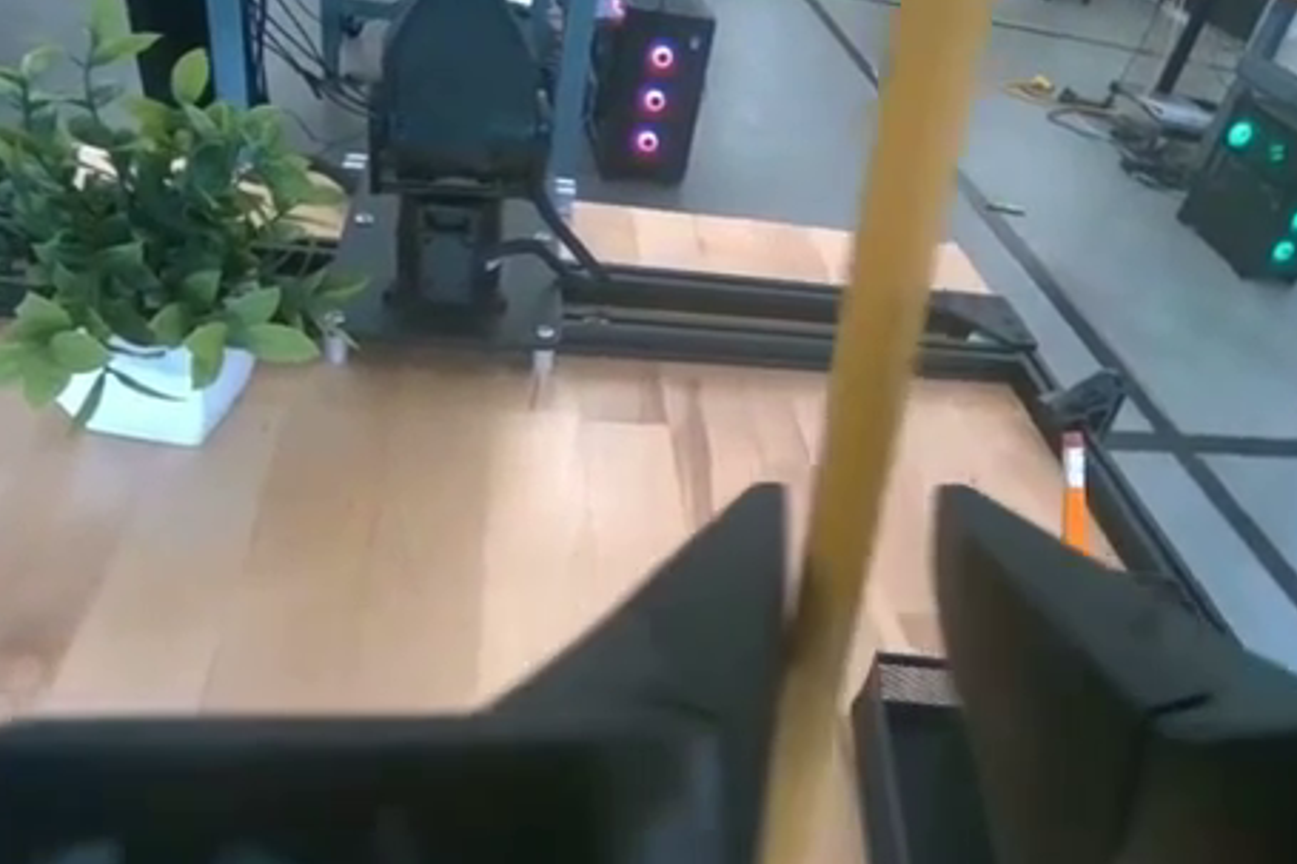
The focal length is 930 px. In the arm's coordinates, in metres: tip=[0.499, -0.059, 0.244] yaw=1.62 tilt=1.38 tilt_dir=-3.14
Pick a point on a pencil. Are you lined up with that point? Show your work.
Pencil: at (887, 212)
Spot straight below the gripper: below the picture
Offset right in the picture ≈ -0.012 m
Offset up in the picture ≈ -0.012 m (measured parallel to the ground, though from here the point appears above the landing spot)
Picture right, in the arm's axes = (cos(yaw), sin(yaw)) = (cos(1.62), sin(1.62)) = (-0.049, 0.999)
Picture up, in the arm's axes = (-sin(yaw), cos(yaw)) = (-0.999, -0.049)
Move = offset right × picture right + offset up × picture up = -0.012 × (-0.049, 0.999) + (-0.012) × (-0.999, -0.049) = (0.013, -0.011) m
Goal = tip + move = (0.499, -0.059) + (0.013, -0.011) = (0.512, -0.070) m
Length of the move = √(0.013² + (-0.011)²) = 0.017 m
Lined up (within 0.02 m)? 0.017 < 0.02, so yes
